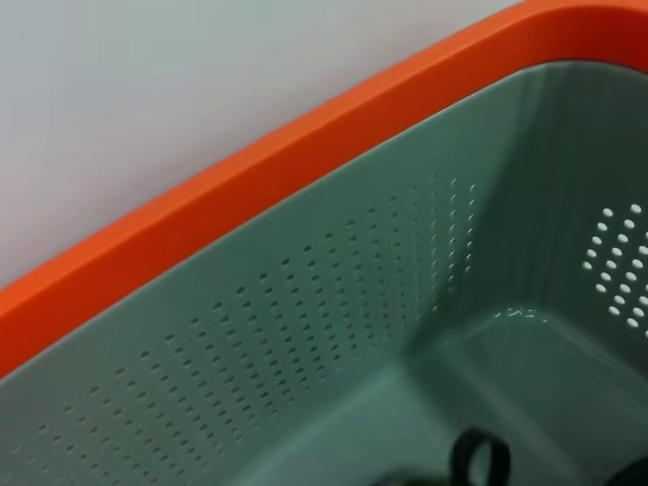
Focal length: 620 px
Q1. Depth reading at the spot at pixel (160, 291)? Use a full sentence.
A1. The estimated depth of the spot at pixel (160, 291) from the camera is 202 mm.

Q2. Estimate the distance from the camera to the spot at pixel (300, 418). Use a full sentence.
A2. The distance from the camera to the spot at pixel (300, 418) is 324 mm.

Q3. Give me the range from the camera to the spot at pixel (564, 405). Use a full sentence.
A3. The distance from the camera to the spot at pixel (564, 405) is 317 mm.

